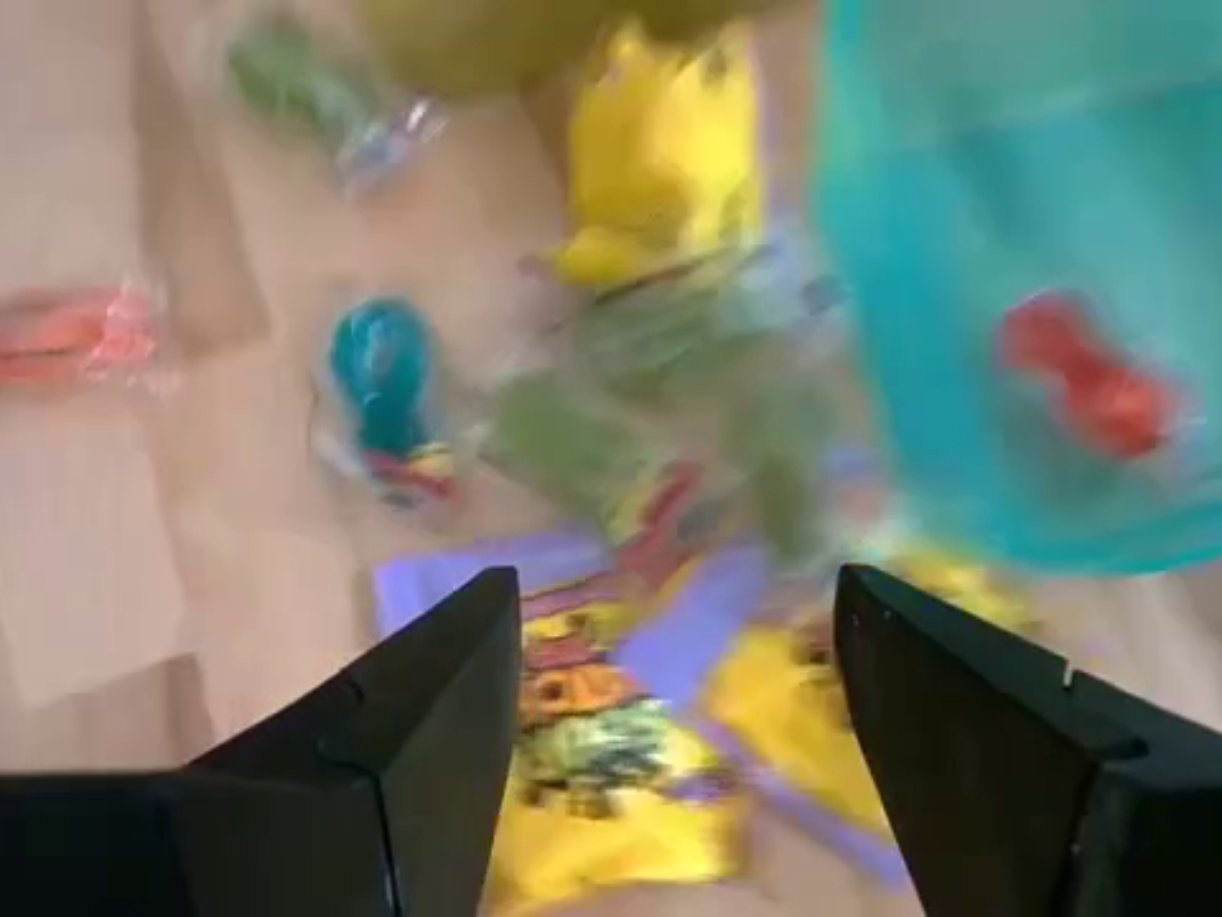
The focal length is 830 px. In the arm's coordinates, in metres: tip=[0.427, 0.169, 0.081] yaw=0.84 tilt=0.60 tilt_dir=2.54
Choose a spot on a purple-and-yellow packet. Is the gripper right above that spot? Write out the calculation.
Purple-and-yellow packet: at (609, 673)
Where the gripper would land: (688, 622)
Gap right in the picture ~ -0.018 m
Gap up in the picture ~ -0.012 m
Picture right, in the arm's axes = (cos(yaw), sin(yaw)) = (cos(0.84), sin(0.84)) = (0.667, 0.745)
Picture up, in the arm's axes = (-sin(yaw), cos(yaw)) = (-0.745, 0.667)
Move = gap right * picture right + gap up * picture up = -0.018 * (0.667, 0.745) + (-0.012) * (-0.745, 0.667) = (-0.003, -0.021) m
New position = tip + move = (0.427, 0.169) + (-0.003, -0.021) = (0.424, 0.148) m
Length of the move = sqrt((-0.003)**2 + (-0.021)**2) = 0.021 m
Lined up (within 0.02 m)? 0.021 >= 0.02, so no
